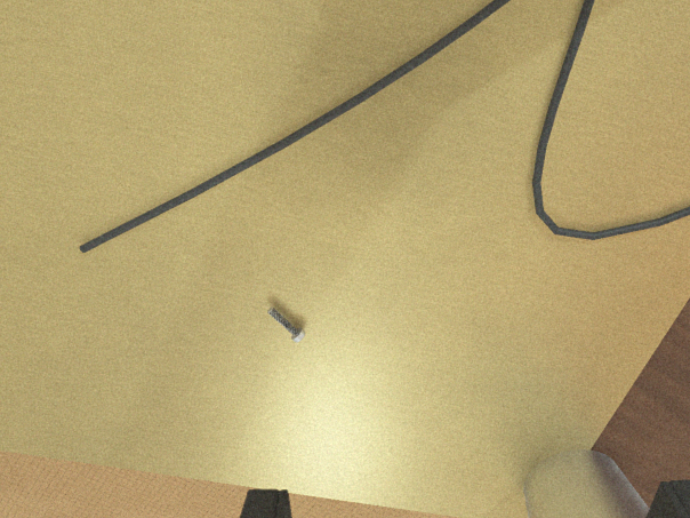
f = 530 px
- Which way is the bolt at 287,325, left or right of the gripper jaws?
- From the hand's current position, the bolt at 287,325 is to the left.
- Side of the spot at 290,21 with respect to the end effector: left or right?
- To line up with the spot at 290,21, the gripper must shift left.
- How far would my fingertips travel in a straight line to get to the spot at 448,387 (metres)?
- The spot at 448,387 sits 0.181 metres from the gripper's fingertips.
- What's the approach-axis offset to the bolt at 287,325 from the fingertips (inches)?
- The bolt at 287,325 lies ahead of the gripper tips, along the gripper axis, by 5.5 inches.
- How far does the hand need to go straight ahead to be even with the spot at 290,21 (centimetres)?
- The fingertips would draw level with the spot at 290,21 after a forward move of 15.0 centimetres.
